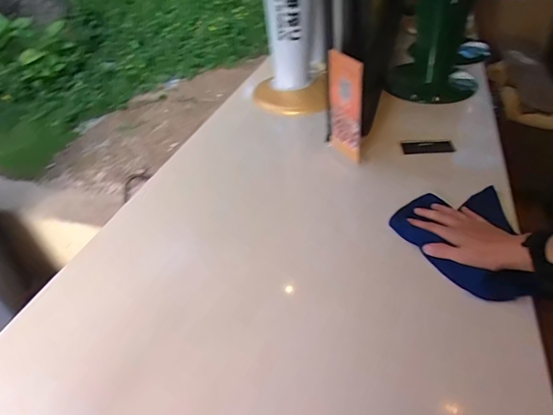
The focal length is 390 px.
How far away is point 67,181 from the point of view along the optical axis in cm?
233.7

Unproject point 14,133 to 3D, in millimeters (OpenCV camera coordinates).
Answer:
(-1517, -434, 2418)

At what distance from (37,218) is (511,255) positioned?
231.4cm

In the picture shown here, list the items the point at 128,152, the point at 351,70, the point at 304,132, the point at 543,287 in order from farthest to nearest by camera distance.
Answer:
the point at 128,152, the point at 304,132, the point at 351,70, the point at 543,287

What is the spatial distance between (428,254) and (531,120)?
1049 millimetres

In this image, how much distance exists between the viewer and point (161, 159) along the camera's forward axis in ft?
7.73

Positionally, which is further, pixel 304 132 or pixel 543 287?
pixel 304 132

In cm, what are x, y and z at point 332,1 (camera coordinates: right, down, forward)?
(10.2, -36.8, 69.5)

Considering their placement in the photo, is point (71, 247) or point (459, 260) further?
point (71, 247)

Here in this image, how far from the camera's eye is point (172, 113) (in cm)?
259.2

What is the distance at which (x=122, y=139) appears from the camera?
8.327 feet

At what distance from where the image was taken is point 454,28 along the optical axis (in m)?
1.09

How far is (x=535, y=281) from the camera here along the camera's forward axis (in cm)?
49.2

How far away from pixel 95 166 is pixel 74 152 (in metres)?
0.20

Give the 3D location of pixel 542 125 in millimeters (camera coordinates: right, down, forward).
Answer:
(939, -290, 1308)

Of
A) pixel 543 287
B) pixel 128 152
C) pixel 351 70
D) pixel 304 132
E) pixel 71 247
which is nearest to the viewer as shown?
pixel 543 287

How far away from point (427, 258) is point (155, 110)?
7.977ft

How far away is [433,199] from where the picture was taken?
67.0 centimetres

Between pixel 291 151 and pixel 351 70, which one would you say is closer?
pixel 351 70

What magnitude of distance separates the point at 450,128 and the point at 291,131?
1.287 ft

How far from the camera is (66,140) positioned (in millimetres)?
2494

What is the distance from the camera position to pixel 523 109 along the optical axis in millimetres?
1270

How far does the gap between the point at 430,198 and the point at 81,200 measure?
205.7 cm
